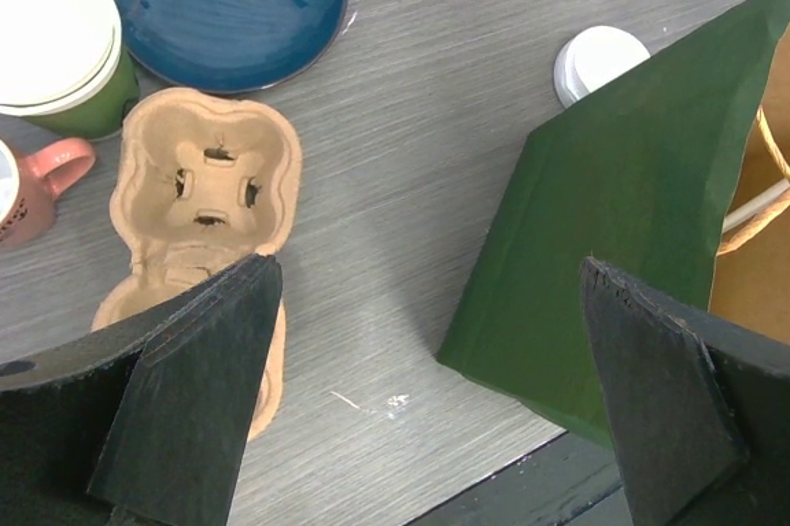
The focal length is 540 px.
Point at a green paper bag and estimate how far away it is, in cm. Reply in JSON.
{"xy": [626, 180], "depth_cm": 25.8}
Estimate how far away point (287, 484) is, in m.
0.371
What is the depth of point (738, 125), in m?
0.194
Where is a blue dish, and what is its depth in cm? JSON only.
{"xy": [226, 8], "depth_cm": 40.3}
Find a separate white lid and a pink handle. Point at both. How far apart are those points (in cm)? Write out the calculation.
Separate white lid: at (56, 2), depth ≈ 26.5 cm
Pink handle: at (62, 163), depth ≈ 30.4 cm
Offset across the image ≈ 8.2 cm
Depth offset = 30.4 − 26.5 = 3.9 cm
Distance = √(offset across the image² + depth offset²) = √(8.2² + 3.9²) = 9.1 cm
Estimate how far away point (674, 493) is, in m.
0.092
